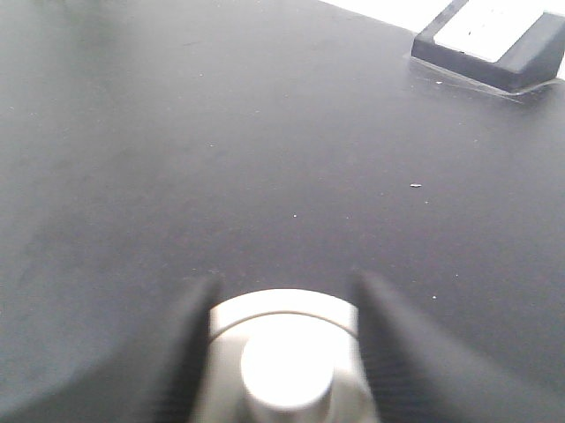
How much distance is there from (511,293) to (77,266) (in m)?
0.26

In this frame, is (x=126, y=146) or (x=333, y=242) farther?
(x=126, y=146)

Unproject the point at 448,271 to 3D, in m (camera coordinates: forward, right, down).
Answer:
(0.265, 0.099, 0.047)

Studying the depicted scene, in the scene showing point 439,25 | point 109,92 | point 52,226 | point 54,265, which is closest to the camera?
point 54,265

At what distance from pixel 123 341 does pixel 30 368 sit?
4.3cm

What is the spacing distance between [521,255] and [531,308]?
0.145 ft

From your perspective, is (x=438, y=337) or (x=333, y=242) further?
(x=333, y=242)

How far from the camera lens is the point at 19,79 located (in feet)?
1.62

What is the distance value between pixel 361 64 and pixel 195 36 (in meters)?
0.24

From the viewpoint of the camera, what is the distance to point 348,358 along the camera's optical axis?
112mm

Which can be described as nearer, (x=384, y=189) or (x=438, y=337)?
(x=438, y=337)

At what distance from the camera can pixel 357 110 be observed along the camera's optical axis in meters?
0.44

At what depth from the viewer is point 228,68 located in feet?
1.73

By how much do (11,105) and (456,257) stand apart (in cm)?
43.7

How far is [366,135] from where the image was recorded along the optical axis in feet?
1.31

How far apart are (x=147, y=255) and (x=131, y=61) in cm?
35.4

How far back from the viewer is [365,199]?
0.32m

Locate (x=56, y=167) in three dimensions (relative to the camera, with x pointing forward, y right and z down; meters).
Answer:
(0.352, -0.183, -0.022)

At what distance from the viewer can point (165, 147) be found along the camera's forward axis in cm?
37.9

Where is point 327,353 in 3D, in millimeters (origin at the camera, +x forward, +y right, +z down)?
(99, 10, 36)

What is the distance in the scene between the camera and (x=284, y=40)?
2.020 feet

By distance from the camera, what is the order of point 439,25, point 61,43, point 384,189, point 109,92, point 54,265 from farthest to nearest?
point 61,43 → point 439,25 → point 109,92 → point 384,189 → point 54,265

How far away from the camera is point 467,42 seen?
50.9 cm
